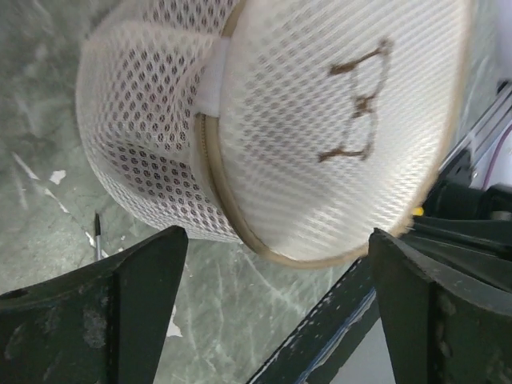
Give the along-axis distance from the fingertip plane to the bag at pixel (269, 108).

20 millimetres.

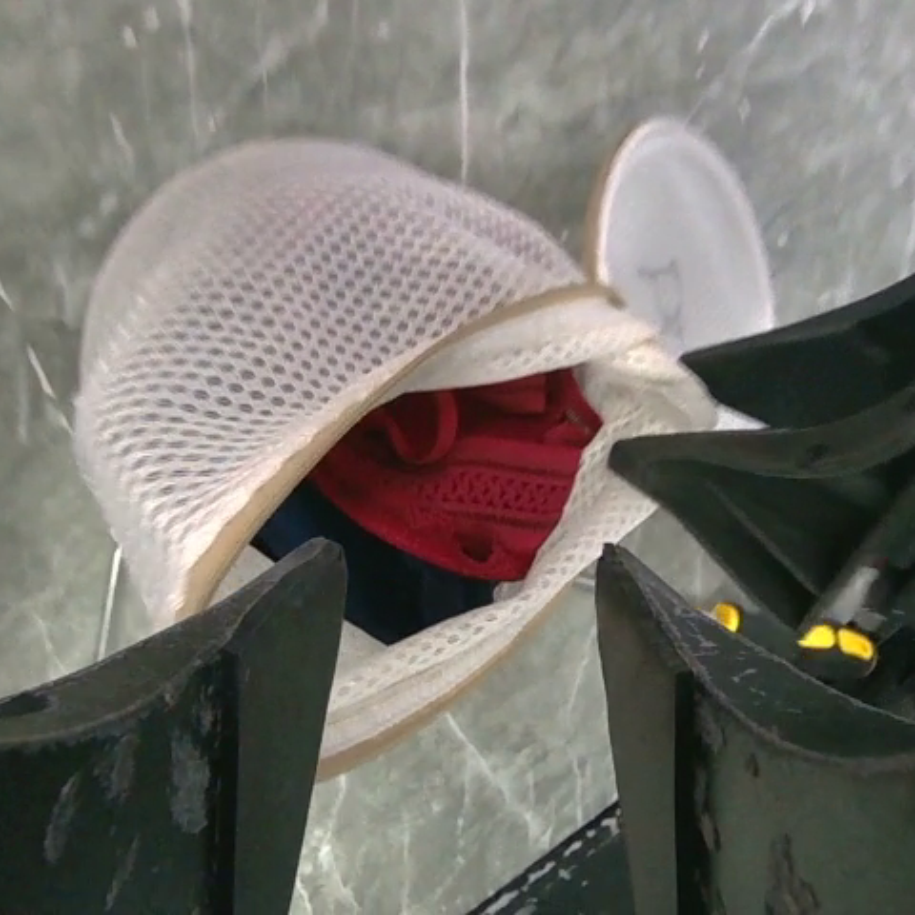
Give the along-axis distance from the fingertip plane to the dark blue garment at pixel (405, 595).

42 millimetres.

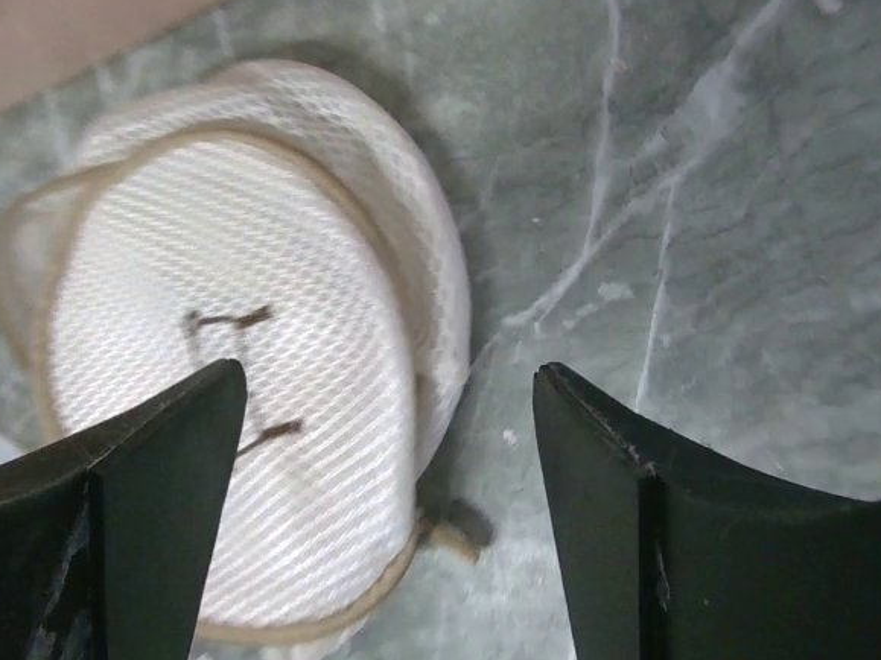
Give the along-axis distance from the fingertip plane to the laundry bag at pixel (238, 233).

67 millimetres.

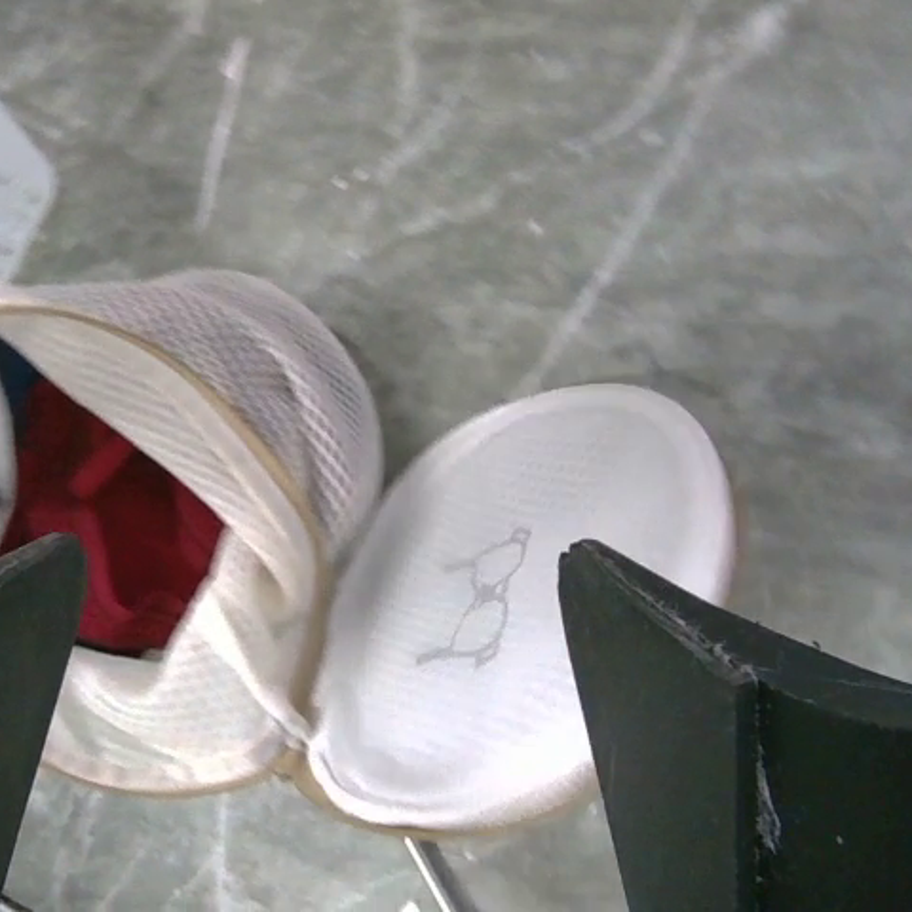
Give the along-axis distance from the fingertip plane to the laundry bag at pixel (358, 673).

39 millimetres.

